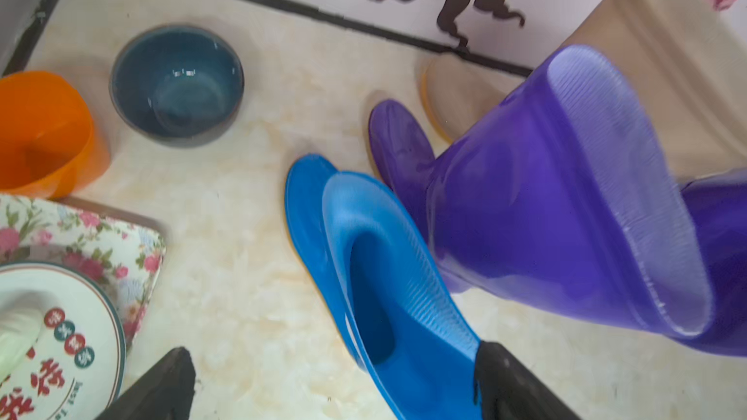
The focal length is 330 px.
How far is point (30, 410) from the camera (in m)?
0.308
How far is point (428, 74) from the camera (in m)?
0.480
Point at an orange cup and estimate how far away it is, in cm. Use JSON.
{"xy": [29, 147], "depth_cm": 37.4}
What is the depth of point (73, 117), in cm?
37.3
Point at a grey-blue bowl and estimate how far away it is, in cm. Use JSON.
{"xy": [178, 82], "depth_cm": 41.3}
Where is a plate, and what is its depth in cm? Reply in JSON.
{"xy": [65, 382], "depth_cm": 31.9}
